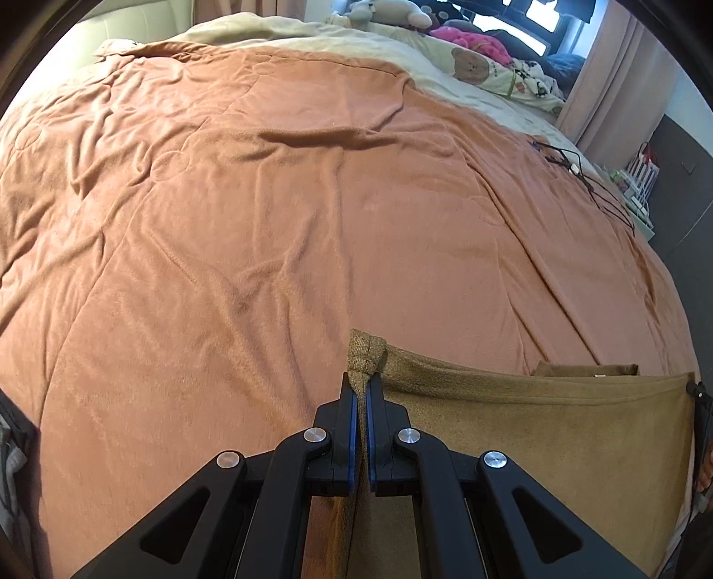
range to pixel (489, 220): 0.289 metres
estimated depth of pixel (331, 380): 0.161 metres
pixel (560, 171) compared to pixel (142, 329), nearer: pixel (142, 329)
measured depth of pixel (378, 320): 0.192 metres
camera depth of pixel (551, 328): 0.224 metres
measured depth of pixel (215, 168): 0.253 metres
